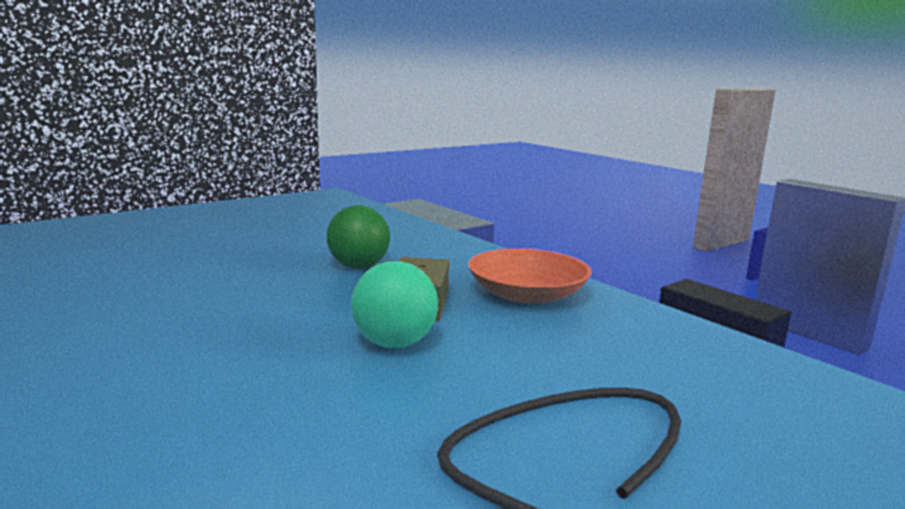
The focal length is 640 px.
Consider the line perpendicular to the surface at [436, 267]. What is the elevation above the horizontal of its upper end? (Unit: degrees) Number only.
90

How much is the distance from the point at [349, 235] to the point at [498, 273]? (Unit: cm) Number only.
13

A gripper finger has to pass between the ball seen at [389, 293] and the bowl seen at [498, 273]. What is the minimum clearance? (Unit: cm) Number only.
7

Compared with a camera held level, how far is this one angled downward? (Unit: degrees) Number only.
17

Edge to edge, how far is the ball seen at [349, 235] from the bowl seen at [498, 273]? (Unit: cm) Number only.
8

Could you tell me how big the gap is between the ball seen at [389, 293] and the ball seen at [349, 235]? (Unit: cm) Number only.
11

